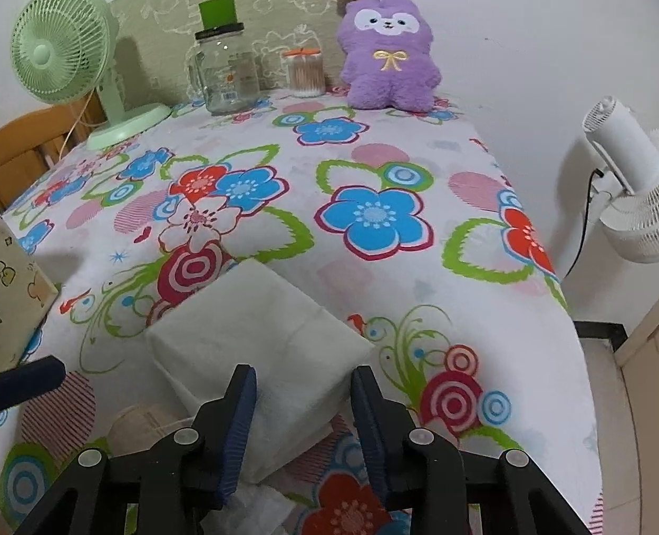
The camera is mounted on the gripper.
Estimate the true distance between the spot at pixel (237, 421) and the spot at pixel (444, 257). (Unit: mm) 153 mm.
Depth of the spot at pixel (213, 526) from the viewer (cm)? 7.9 cm.
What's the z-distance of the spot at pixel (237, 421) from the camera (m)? 0.084 m.
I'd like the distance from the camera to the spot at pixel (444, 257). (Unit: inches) 7.5 in.
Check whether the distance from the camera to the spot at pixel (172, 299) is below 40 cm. Yes.
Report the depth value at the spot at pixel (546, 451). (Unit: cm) 10.3 cm.
